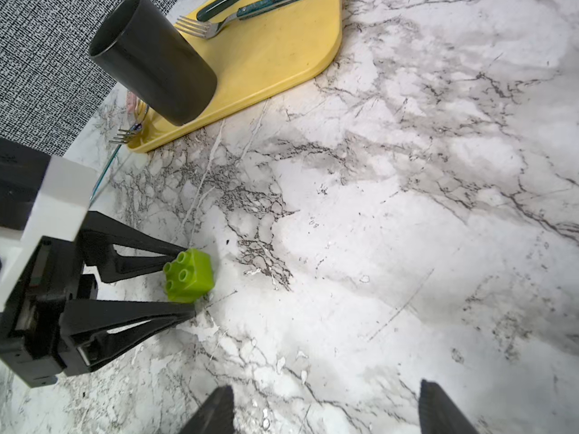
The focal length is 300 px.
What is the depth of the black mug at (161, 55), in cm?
30.8
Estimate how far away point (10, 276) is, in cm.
16.9
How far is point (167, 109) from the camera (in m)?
0.340
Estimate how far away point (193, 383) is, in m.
0.224
